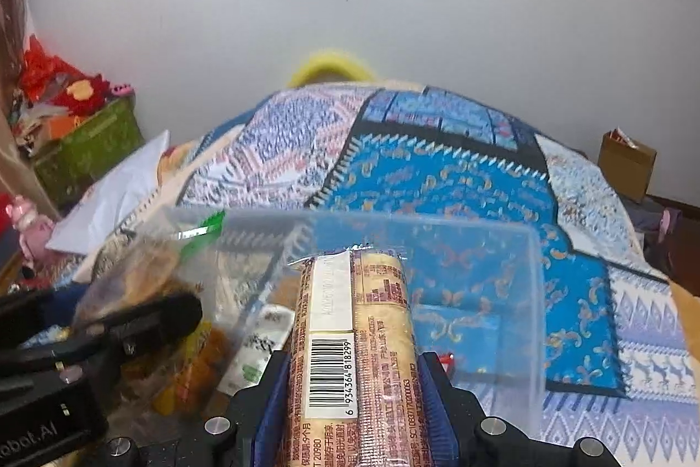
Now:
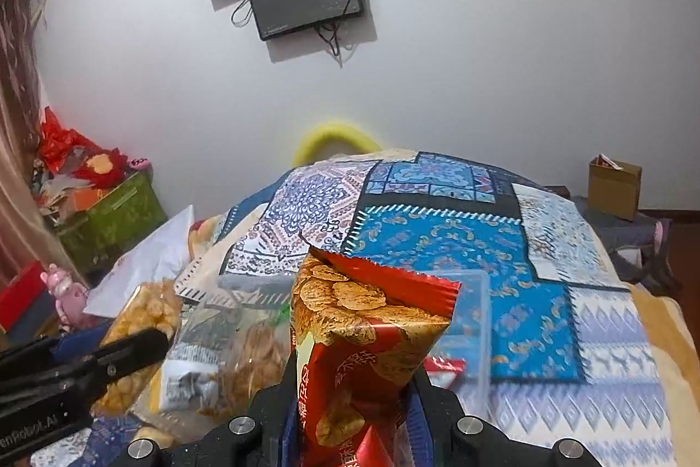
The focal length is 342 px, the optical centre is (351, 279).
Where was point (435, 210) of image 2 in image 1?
[445, 147]
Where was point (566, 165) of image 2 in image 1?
[577, 132]
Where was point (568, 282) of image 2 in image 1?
[606, 260]
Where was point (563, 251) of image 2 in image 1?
[594, 221]
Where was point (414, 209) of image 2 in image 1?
[421, 143]
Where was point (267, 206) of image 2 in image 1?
[242, 128]
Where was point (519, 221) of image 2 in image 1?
[545, 177]
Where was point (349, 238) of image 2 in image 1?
[337, 169]
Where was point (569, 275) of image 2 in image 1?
[605, 252]
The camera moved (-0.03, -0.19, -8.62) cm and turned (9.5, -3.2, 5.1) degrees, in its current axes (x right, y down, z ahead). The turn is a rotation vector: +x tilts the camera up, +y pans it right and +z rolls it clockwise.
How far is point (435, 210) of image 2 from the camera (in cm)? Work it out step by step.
Same point in image 1: (445, 147)
Lens distortion: too large to triangulate
Depth ~ 44.1 cm
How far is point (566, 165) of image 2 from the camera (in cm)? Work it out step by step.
Same point in image 1: (577, 132)
Lens distortion: too large to triangulate
Depth ~ 114.1 cm
